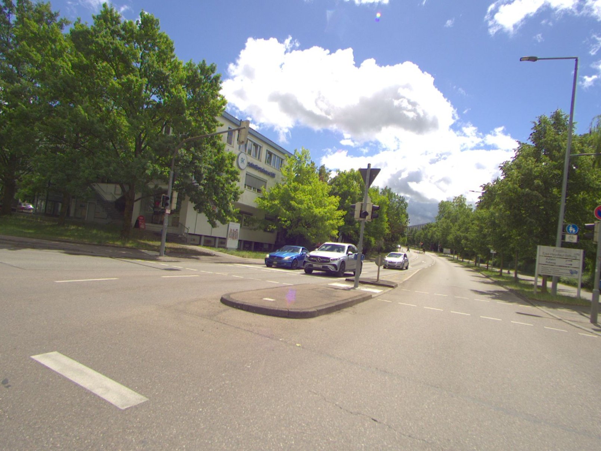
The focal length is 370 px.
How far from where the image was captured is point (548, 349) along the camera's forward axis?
677 centimetres

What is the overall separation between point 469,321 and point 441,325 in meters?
1.27

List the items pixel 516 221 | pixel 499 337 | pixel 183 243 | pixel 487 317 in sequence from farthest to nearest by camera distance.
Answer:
pixel 183 243 > pixel 516 221 > pixel 487 317 > pixel 499 337

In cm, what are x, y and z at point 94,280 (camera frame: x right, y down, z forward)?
(-471, 121, 842)

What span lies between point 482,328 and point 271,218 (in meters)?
33.8

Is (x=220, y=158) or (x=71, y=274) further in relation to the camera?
(x=220, y=158)

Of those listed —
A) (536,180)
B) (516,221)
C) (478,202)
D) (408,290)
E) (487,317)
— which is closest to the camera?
(487,317)

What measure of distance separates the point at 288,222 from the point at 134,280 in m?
30.5

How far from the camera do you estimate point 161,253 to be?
57.1 feet

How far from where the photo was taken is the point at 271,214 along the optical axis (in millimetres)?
34149

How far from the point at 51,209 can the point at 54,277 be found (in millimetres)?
33719

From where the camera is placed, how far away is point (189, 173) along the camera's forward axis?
18.0 m

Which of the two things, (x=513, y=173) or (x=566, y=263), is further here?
(x=513, y=173)

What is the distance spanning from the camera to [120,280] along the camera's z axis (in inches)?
348

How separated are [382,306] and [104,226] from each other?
2455 cm

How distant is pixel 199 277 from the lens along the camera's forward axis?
11.4 meters

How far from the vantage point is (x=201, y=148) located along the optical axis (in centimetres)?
1930

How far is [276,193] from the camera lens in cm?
3480

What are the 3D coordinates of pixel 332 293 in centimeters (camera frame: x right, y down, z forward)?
(85, 176, 988)

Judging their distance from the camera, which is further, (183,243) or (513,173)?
(183,243)

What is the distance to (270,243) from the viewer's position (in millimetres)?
41236

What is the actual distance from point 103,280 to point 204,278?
308 cm

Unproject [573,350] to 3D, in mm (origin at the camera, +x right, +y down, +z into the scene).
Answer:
(5048, 2234, 6805)
